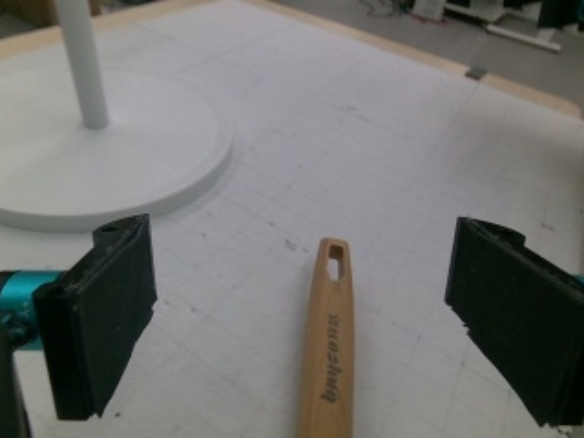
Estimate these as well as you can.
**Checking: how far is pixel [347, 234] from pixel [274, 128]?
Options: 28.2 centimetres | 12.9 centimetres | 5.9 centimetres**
12.9 centimetres

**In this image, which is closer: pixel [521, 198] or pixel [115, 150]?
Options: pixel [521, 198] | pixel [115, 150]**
pixel [115, 150]

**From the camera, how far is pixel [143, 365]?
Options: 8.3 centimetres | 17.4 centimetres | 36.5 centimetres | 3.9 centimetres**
17.4 centimetres

